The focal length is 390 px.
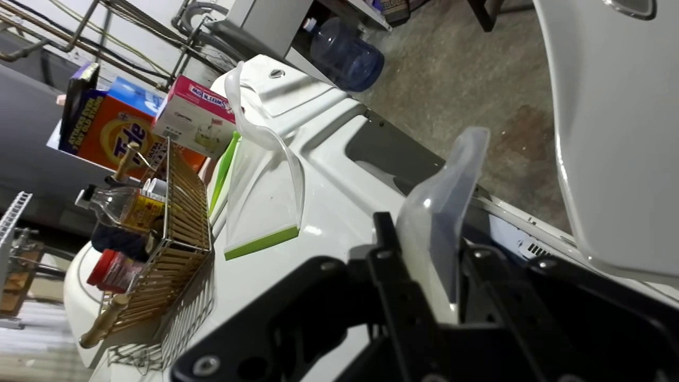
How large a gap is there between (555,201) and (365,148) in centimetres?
91.1

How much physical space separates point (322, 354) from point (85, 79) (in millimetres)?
941

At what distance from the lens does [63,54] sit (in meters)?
2.082

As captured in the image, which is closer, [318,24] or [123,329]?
[123,329]

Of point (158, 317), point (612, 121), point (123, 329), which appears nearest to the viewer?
point (612, 121)

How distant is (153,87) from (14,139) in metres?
1.228

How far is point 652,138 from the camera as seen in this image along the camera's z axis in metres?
0.272

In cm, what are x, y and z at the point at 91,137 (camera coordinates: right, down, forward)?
(-55.3, -12.5, 85.9)

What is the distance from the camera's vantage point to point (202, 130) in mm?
833

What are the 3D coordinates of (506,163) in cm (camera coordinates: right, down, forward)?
(61.5, -11.5, 146.0)

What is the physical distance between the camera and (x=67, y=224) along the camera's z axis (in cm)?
144.1

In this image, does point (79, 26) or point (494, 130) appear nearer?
point (494, 130)

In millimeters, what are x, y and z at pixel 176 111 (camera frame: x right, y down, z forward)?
(-337, -167, 793)

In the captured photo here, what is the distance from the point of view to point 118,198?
2.309 ft

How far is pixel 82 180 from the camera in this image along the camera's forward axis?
1.389m

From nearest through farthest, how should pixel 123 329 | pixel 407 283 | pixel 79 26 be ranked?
pixel 407 283 → pixel 123 329 → pixel 79 26

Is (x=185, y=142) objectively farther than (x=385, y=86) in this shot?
No

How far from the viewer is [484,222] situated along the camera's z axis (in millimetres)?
846

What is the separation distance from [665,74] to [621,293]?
275 mm

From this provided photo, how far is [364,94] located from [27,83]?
1701 mm

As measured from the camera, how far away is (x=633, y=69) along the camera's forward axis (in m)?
0.305

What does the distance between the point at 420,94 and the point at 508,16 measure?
0.519 metres

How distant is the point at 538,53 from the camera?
1.539 metres
